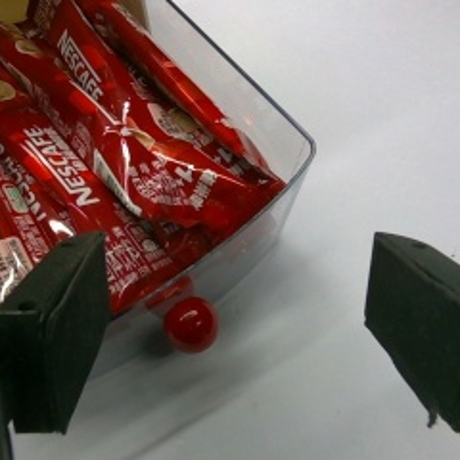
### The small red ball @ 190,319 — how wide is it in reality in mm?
Roughly 16 millimeters

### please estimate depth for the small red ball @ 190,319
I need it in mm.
Roughly 124 millimeters

